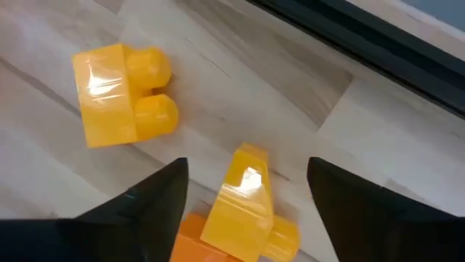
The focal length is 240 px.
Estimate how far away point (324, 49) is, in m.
0.153
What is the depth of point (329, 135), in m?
0.157
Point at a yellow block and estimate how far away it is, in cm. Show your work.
Location: (129, 116)
Opposite edges: (118, 44), (134, 141)
Span in the image = √((134 - 118)² + (141 - 44)²) = 98 px
Physical span ≈ 6.3 cm
Distance = focal length · physical span / span in the image = 240 · 6.3 / 98 = 15.4 cm
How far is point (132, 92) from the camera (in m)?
0.151
